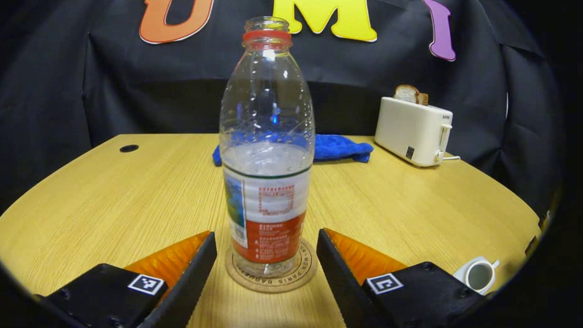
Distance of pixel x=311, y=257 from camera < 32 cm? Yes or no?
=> Yes
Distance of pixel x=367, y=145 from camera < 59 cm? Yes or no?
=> Yes
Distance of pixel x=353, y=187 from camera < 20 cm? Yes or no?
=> No
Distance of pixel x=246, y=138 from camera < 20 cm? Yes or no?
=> Yes
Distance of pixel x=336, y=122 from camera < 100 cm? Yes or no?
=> Yes
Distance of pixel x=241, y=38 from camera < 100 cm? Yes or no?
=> Yes
